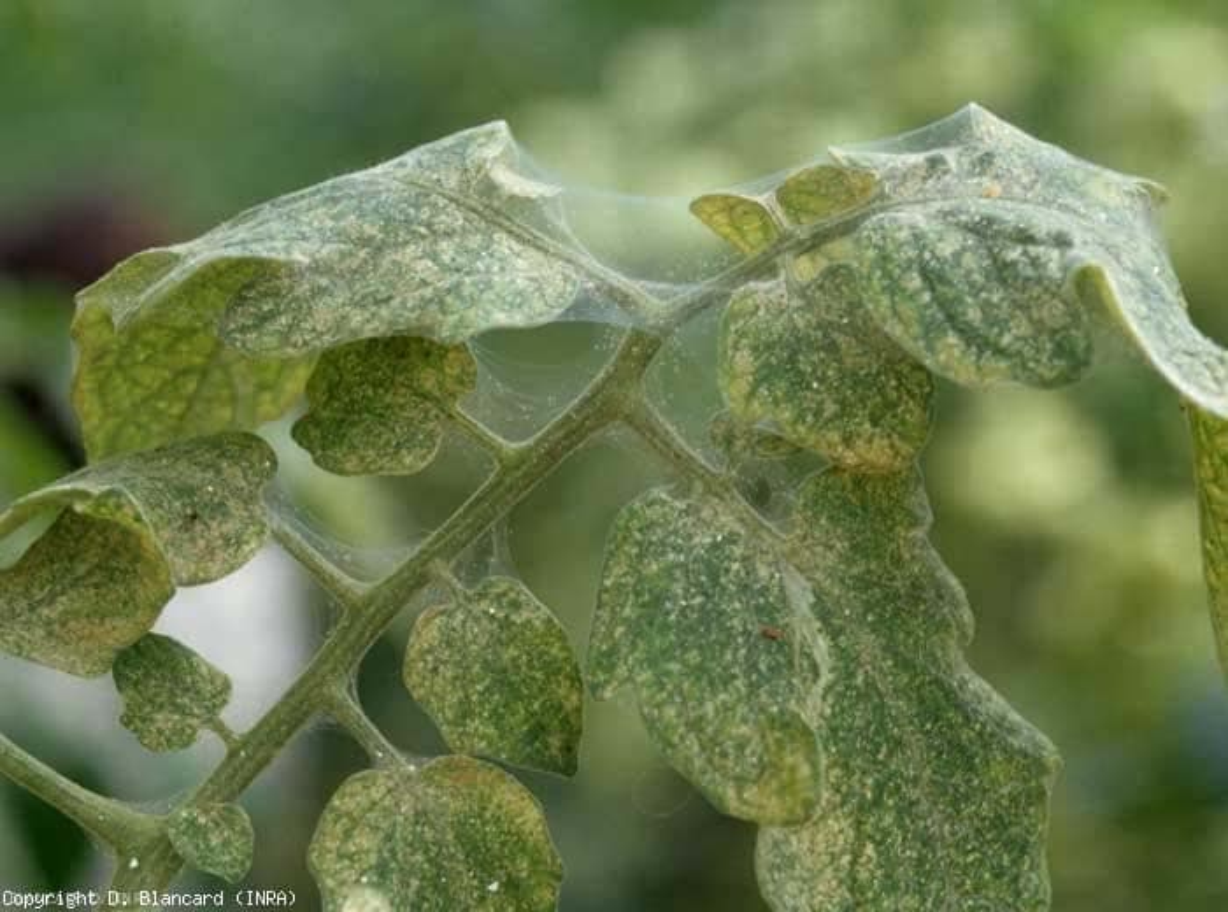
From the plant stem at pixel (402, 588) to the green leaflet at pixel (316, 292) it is 3.3cm.
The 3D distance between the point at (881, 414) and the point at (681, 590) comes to 2.6cm.
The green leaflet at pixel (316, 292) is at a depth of 31.1cm.
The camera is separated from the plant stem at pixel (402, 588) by 32.3cm.
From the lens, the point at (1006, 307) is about 29.6cm away.
